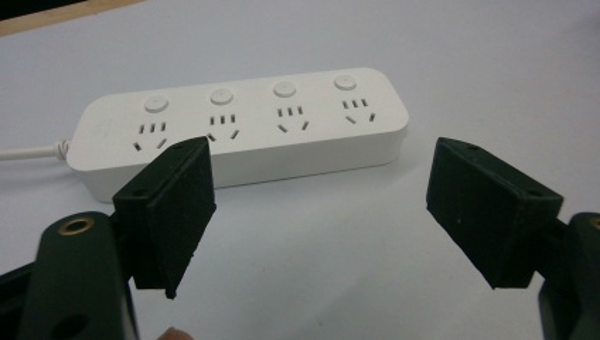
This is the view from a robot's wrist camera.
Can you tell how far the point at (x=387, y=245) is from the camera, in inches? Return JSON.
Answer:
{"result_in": 6.8}
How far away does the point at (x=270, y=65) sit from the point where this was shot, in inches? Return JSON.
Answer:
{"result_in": 11.1}
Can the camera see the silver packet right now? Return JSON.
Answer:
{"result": false}
